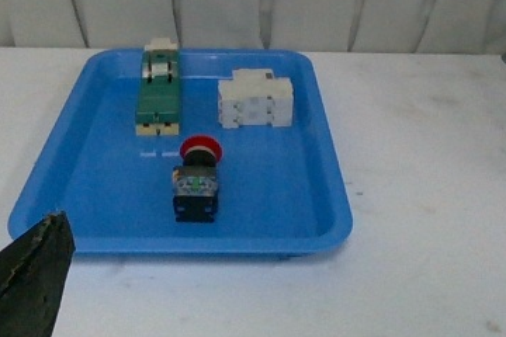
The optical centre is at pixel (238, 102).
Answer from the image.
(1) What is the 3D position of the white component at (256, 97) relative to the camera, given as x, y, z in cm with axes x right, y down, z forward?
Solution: (1.9, -0.5, 58.0)
